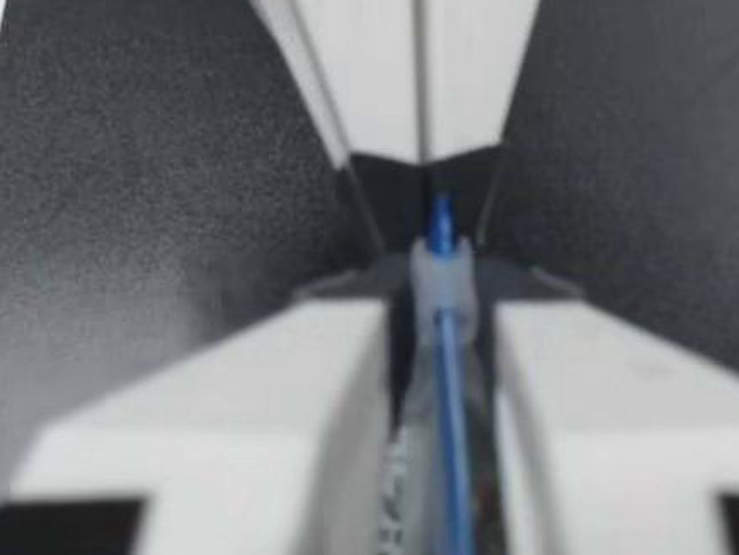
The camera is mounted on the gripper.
### Measure how far the spot at (29, 244) and the spot at (326, 41) are from each other. Use centimeters.
20.3 centimetres.

### What distance separates the spot at (285, 251) from the camera (centimeters)?
31.4 centimetres.

### How far is the spot at (142, 317) from me, looking through this camera (centimeters)?
30.7 centimetres.

### Tell me how far into the scene the spot at (673, 188) sits, measured from the camera. Use centimeters.
32.1 centimetres.

### Find the distance between the spot at (34, 280) and the spot at (673, 188). Use centimeters.
18.8 centimetres.

### Which one is more distant from the lens: the spot at (326, 41) or the spot at (34, 280)?
The spot at (34, 280).

